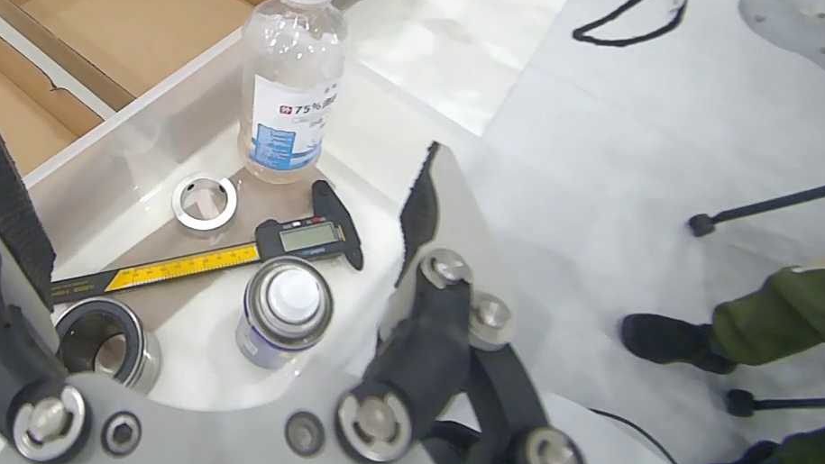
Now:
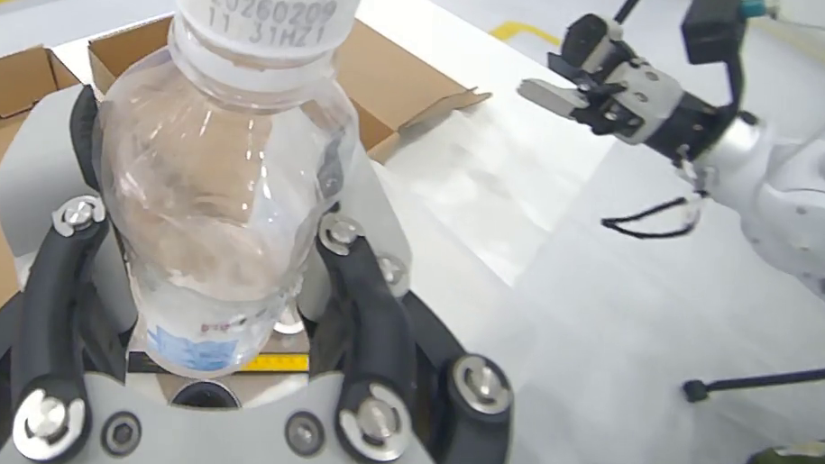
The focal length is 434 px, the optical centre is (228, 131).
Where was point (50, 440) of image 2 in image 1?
on the gripper
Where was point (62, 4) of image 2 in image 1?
out of view
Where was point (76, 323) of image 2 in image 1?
on the gripper
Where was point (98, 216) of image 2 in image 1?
moved
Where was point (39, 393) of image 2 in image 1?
on the gripper
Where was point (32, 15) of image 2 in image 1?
out of view
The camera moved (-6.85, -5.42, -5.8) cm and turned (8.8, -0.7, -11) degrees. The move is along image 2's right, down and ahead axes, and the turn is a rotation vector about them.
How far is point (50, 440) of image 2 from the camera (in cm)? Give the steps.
In image 1: it moves with the camera, so can't triangulate
Depth by eye ≈ 5.7 cm
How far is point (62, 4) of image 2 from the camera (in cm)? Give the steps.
In image 1: out of view, so can't triangulate
Depth by eye ≈ 218.8 cm
